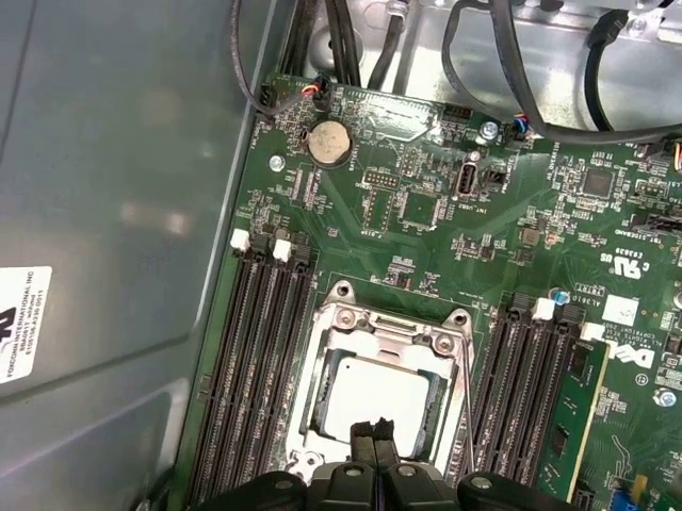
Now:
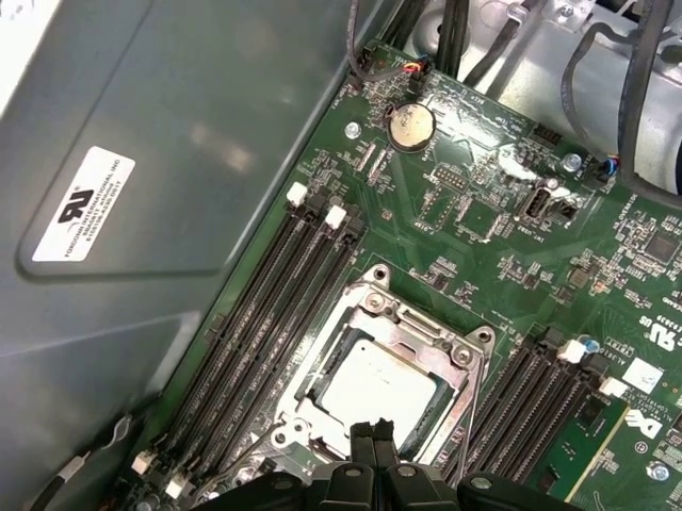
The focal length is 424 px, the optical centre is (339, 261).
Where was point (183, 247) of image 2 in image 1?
[141, 325]
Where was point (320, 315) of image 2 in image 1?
[299, 347]
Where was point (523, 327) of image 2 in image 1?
[494, 298]
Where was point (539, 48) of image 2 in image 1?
[428, 33]
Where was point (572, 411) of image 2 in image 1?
[564, 365]
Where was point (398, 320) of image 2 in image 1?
[373, 329]
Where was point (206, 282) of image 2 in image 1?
[181, 349]
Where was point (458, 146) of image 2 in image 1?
[379, 147]
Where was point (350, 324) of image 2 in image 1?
[329, 346]
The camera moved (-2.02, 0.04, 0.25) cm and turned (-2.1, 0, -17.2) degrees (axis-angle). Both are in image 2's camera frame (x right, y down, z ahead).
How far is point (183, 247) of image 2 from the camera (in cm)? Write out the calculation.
In image 1: (141, 325)
Lens distortion: small
Without the rotation = (141, 325) rotated by (2.1, 0, 17.2) degrees = (134, 248)
Disparity in x = 134 - 183 = -49 px
Pixels from centre = 134 - 339 = -205 px
Depth = (focal length * move right - pixels from centre * move ahead) / disparity = (424 * (-2.02) - (-205) * 0.25) / (-49) = (-856.48 - (-51.25)) / (-49) = -805.23 / (-49) = 16.4 cm
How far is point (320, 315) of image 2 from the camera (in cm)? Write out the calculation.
In image 1: (299, 347)
Lens distortion: small
Without the rotation = (299, 347) rotated by (2.1, 0, 17.2) degrees = (278, 316)
Disparity in x = 278 - 320 = -42 px
Pixels from centre = 278 - 339 = -61 px
Depth = (focal length * move right - pixels from centre * move ahead) / disparity = (424 * (-2.02) - (-61) * 0.25) / (-42) = (-856.48 - (-15.25)) / (-42) = -841.23 / (-42) = 20.0 cm
